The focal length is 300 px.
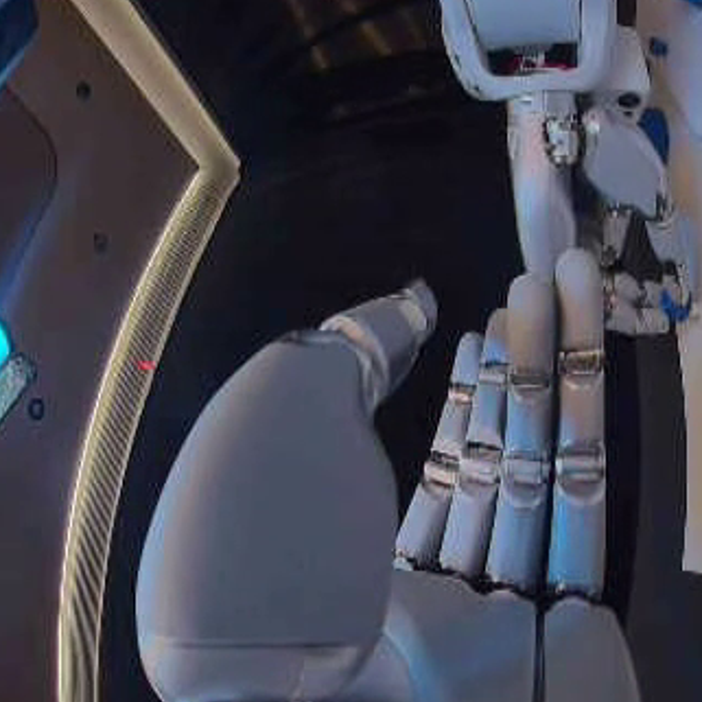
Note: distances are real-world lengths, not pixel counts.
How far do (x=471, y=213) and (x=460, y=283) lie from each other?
0.657 feet

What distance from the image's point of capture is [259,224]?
1.288 m

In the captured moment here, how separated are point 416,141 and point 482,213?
16.58 inches

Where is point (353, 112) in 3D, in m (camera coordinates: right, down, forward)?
(-0.007, -0.902, 1.243)

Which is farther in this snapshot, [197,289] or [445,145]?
[197,289]

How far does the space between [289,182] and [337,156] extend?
254 mm

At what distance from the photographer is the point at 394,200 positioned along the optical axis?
3.020ft

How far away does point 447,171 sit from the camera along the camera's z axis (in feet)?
2.839

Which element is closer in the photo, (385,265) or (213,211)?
(385,265)

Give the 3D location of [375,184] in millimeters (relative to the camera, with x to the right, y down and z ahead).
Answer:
(78, -475, 996)

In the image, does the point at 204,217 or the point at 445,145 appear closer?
the point at 445,145

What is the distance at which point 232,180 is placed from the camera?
166.8cm

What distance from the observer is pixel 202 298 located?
131.3 cm

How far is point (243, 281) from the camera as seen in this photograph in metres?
1.171

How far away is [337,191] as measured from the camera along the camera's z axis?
1084 mm

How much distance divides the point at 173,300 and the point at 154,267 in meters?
0.179

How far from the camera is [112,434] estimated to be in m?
1.141

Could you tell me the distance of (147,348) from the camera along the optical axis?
1313 millimetres

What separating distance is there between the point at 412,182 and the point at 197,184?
129.1 cm

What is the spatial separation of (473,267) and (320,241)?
539mm

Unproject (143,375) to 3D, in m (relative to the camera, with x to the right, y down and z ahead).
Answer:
(-1.044, 0.068, 1.283)
